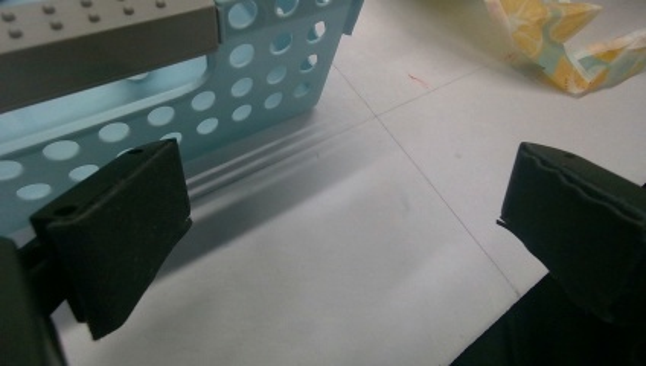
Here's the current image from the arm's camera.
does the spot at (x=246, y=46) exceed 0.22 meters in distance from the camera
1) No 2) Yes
1
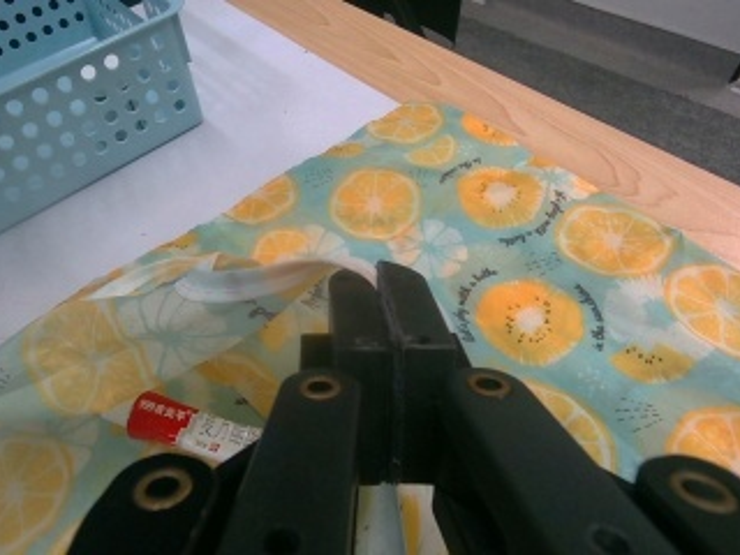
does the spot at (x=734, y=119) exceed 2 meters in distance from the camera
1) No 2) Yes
1
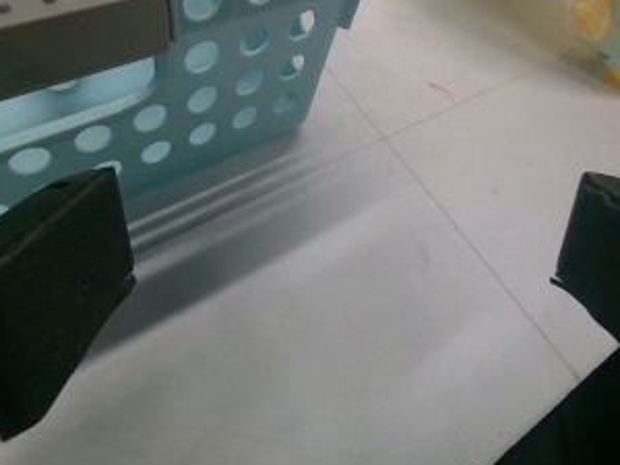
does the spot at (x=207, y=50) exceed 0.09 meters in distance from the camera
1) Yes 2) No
1
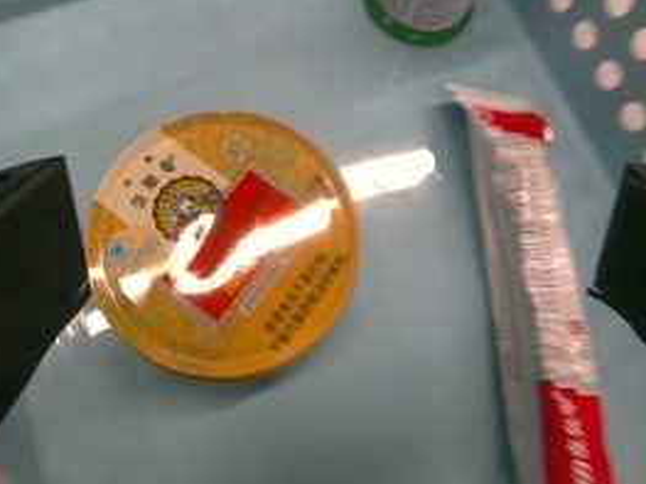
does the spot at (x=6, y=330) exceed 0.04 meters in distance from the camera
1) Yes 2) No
1
